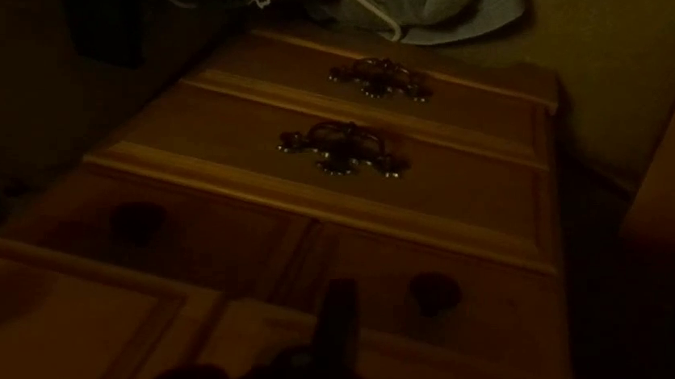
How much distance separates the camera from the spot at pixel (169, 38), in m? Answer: I'd say 0.832 m.
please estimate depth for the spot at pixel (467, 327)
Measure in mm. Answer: I'd say 351 mm.
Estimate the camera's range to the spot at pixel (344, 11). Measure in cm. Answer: 71.1 cm from the camera.
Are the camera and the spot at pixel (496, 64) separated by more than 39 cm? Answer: Yep
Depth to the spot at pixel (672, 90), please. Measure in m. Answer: 0.705 m from the camera.
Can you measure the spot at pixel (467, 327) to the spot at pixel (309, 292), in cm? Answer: Best guess: 9.9 cm.
